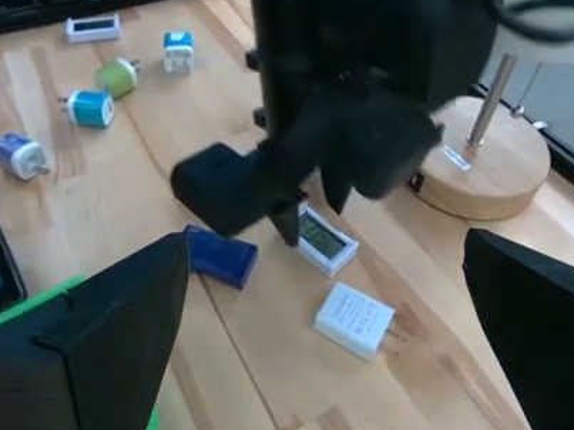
Does the white block @ (355, 316) have a width larger than 0.08 m? Format: JSON
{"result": false}

Estimate the camera's range to the white block @ (355, 316). Give it in m. Format: JSON
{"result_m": 0.325}

